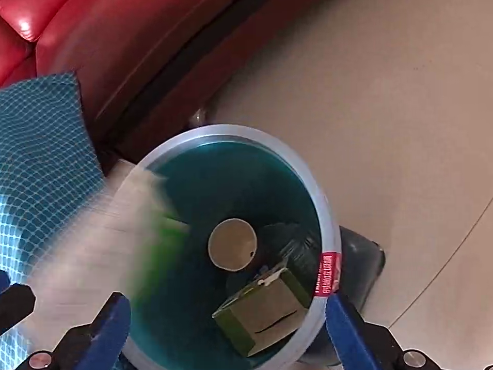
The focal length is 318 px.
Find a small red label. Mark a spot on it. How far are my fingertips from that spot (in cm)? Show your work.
Where the fingertips would meet: at (231, 302), depth ≈ 12.9 cm
Small red label: at (329, 275), depth ≈ 20.5 cm
Ahead = object depth - fingertip depth = 20.5 - 12.9 = 7.6 cm
Right of the fingertips ≈ 6.7 cm
Down from the fingertips ≈ 0.4 cm
Straight-line distance = sqrt(ahead^2 + right^2 + down^2) = sqrt(7.6^2 + 6.7^2 + 0.4^2) = 10.1 cm
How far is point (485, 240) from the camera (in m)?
0.482
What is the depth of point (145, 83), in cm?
57.9
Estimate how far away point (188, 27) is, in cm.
54.0
